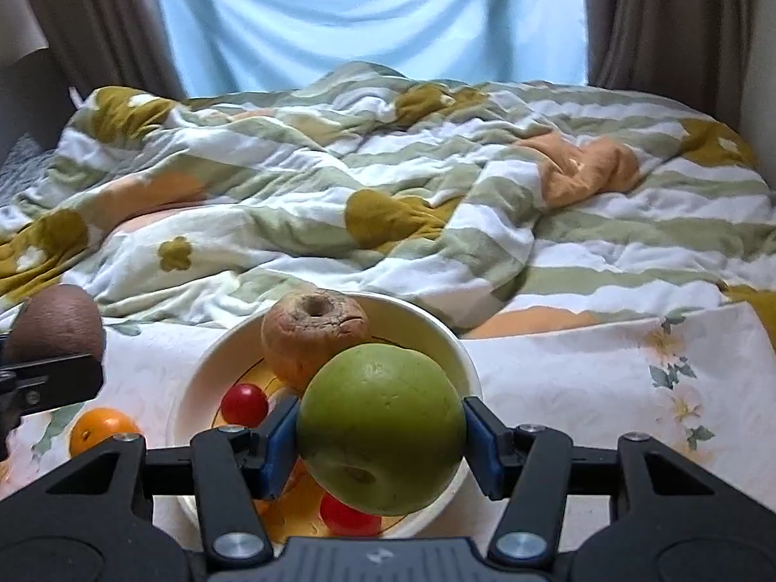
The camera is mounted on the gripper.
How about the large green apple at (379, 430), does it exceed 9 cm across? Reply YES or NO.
NO.

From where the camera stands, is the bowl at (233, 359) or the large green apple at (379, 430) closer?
large green apple

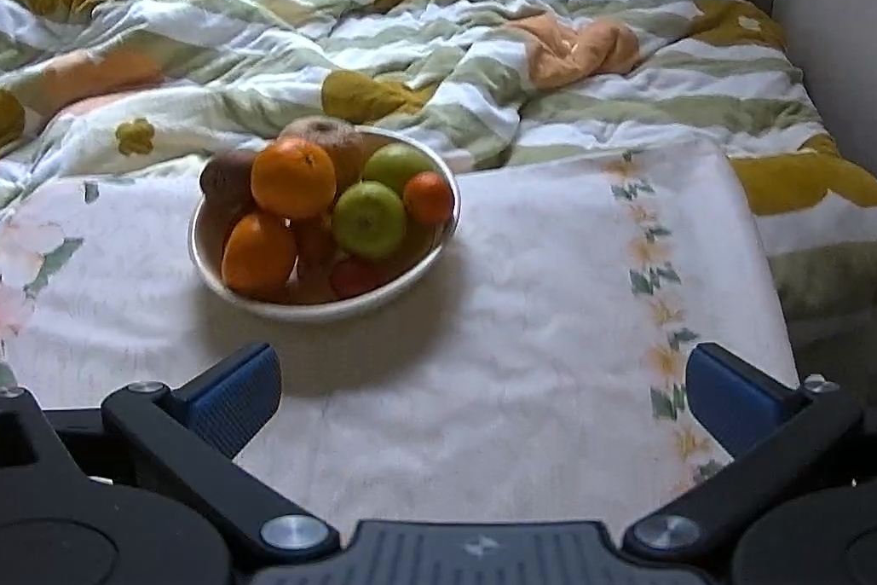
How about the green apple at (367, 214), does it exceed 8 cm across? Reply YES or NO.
NO.

